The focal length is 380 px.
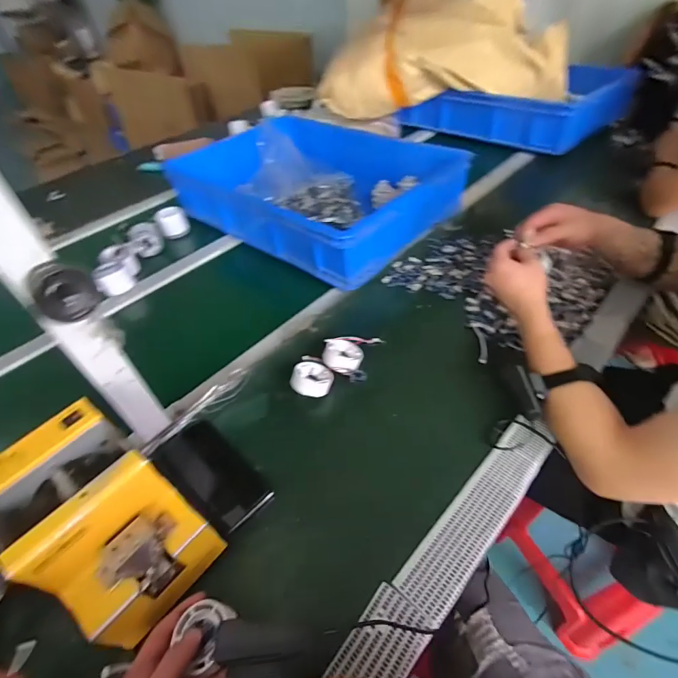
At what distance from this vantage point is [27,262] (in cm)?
34.9

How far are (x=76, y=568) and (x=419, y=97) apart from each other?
51.94 inches

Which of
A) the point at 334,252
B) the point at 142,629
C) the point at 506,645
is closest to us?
the point at 142,629

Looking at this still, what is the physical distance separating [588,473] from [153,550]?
0.475 m

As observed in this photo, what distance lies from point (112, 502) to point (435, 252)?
0.684m

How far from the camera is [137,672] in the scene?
30.2 cm

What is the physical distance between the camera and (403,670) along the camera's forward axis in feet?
1.085

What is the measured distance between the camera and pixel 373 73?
1.137 m

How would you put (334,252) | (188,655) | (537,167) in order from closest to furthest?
(188,655) < (334,252) < (537,167)

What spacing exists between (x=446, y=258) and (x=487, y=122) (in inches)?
24.86

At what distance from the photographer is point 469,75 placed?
3.543ft

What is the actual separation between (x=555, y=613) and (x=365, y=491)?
756 millimetres

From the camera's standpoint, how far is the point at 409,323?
655 mm

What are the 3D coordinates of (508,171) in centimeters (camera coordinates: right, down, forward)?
(46.6, -45.2, 107.4)

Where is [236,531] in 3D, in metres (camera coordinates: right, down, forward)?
(-0.119, 0.226, 0.434)

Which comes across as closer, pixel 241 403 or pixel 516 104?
pixel 241 403

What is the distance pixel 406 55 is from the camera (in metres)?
1.094

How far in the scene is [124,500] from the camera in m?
0.347

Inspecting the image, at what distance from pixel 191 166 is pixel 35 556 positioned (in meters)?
0.848

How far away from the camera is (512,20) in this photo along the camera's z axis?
106.4cm

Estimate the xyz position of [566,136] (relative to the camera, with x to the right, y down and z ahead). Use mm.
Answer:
(609, -537, 1054)

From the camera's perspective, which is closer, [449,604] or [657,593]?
[449,604]
